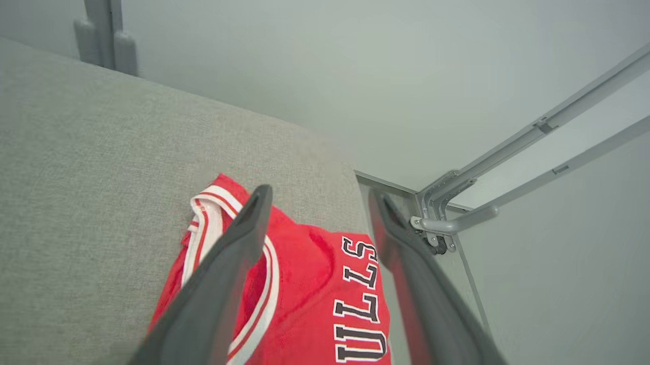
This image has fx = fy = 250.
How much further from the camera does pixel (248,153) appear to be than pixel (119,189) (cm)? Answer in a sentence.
The camera's distance to pixel (248,153) is greater than its distance to pixel (119,189) by 9 cm.
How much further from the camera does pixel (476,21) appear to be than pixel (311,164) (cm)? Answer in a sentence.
The camera's distance to pixel (476,21) is greater than its distance to pixel (311,164) by 15 cm.
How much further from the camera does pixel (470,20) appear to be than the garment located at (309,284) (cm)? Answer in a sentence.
The camera's distance to pixel (470,20) is greater than its distance to the garment located at (309,284) by 27 cm.
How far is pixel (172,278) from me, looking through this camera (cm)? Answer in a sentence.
Pixel (172,278) has a depth from the camera of 18 cm.
